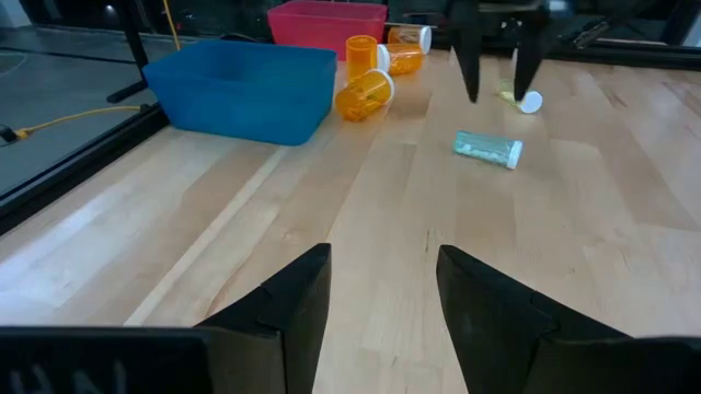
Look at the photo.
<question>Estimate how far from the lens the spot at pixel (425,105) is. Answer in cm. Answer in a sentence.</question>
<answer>Measured from the camera, the spot at pixel (425,105) is 46.4 centimetres away.</answer>
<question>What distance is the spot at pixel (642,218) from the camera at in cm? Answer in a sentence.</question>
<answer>The image puts the spot at pixel (642,218) at a depth of 29.1 centimetres.</answer>
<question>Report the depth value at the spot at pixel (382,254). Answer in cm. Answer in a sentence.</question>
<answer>The depth of the spot at pixel (382,254) is 26.0 centimetres.</answer>
